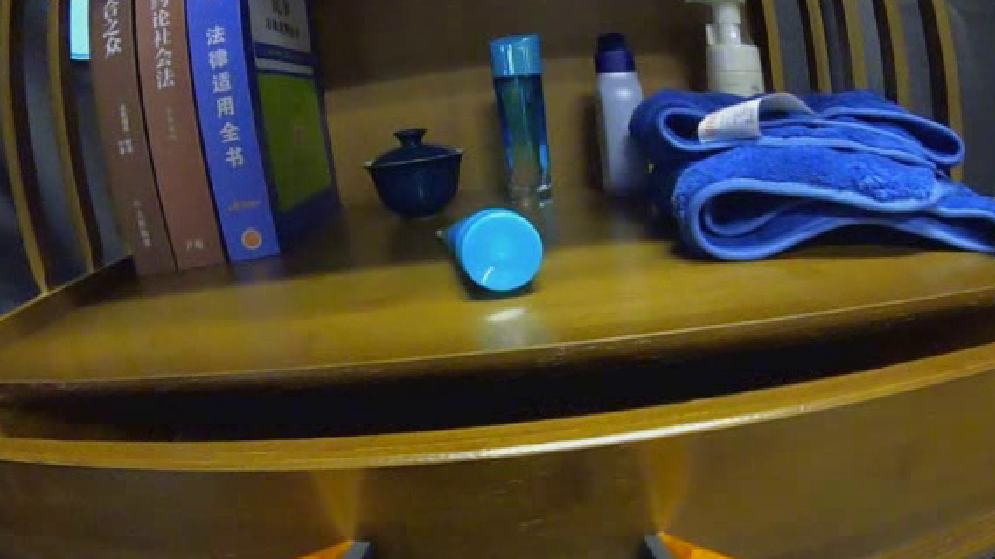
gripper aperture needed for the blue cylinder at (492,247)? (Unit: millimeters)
About 32mm.

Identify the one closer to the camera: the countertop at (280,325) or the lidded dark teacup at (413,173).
The countertop is closest.

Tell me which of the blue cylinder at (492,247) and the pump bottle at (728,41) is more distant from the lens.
The pump bottle is more distant.

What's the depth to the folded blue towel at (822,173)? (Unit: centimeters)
It's about 20.4cm away.

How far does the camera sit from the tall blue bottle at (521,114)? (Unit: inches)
I'd say 15.1in.

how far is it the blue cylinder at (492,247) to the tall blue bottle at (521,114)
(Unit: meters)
It's about 0.226m.

